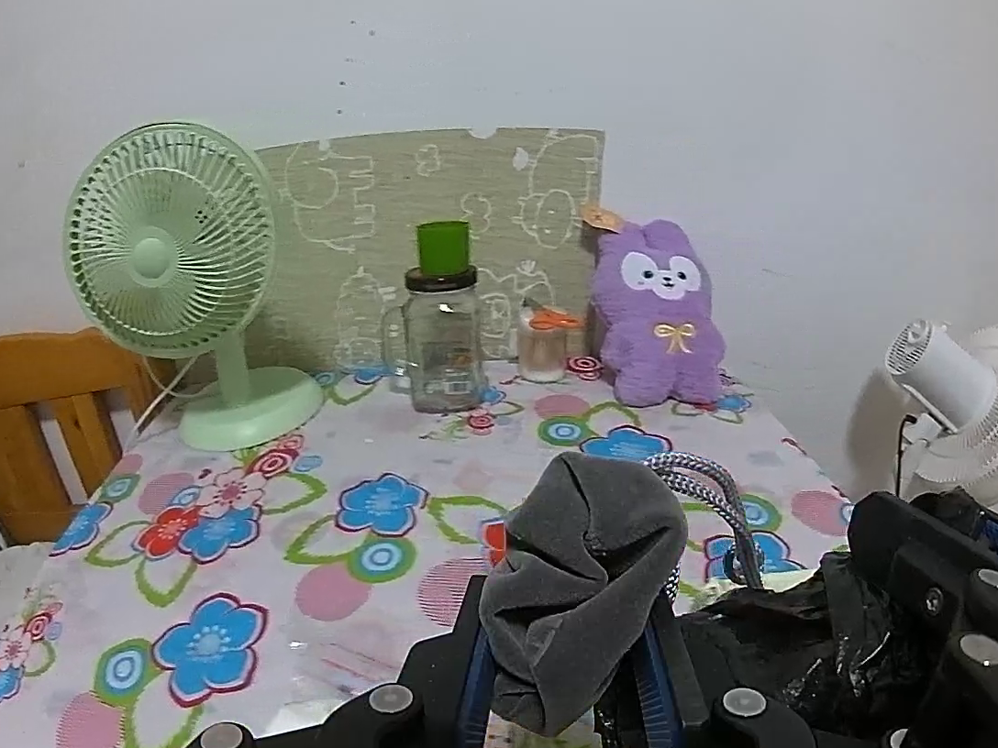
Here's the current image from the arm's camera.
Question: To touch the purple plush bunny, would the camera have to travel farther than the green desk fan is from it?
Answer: yes

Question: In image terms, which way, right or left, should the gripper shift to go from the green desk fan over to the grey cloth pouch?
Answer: right

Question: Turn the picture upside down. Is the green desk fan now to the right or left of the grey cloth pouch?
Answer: right

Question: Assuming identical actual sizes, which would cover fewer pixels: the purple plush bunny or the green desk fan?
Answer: the purple plush bunny

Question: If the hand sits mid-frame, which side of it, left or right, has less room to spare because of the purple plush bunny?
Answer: right

